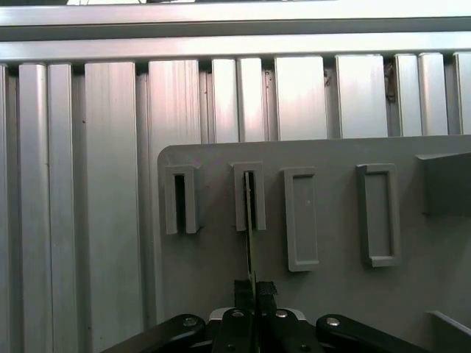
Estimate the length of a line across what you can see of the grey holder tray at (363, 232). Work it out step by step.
Physical size: about 10.8 cm
Edge pixels: (314, 140), (314, 321)
Size in the image = 321 - 140 = 181 px
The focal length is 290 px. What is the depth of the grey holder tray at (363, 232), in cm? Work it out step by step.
Depth = focal length * physical size / size in the image = 290 * 10.8 / 181 = 17.3 cm
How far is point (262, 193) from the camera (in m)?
0.153
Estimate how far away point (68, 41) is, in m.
0.180
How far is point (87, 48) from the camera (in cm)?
18.0
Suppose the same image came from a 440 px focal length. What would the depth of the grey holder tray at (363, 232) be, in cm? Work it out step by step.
Depth = focal length * physical size / size in the image = 440 * 10.8 / 181 = 26.3 cm
